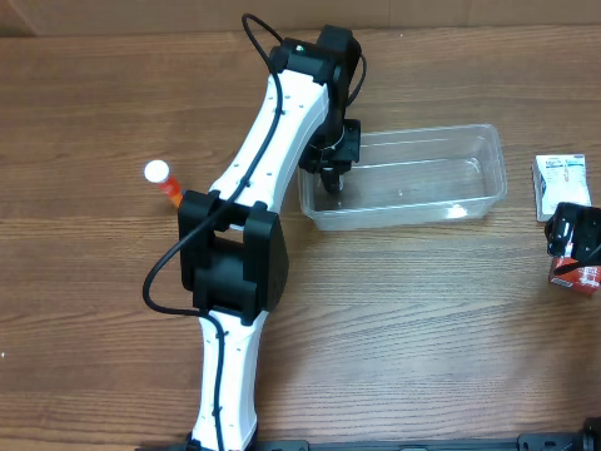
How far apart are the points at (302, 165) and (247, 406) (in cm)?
33.3
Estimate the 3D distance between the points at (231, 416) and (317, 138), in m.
0.36
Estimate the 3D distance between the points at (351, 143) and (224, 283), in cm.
31.7
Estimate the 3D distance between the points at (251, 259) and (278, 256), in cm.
3.4
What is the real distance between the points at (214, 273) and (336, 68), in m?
0.27
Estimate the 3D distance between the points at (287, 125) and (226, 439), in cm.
36.2
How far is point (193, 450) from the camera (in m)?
0.67
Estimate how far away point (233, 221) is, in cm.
56.4
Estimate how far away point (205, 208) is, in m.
0.53
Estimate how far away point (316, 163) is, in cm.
80.6
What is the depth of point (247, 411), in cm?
67.3
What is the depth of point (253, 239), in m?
0.52
